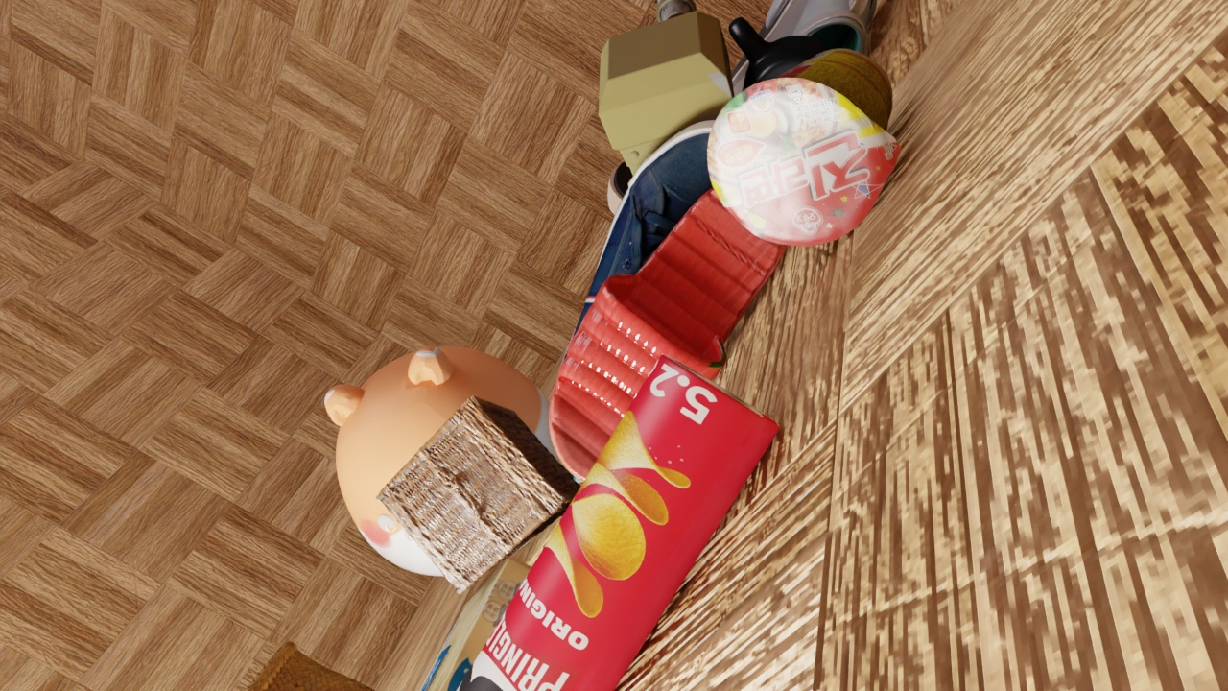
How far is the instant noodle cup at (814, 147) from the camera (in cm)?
53.3
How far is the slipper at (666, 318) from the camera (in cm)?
62.8
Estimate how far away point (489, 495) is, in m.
0.72
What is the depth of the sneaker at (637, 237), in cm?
69.4
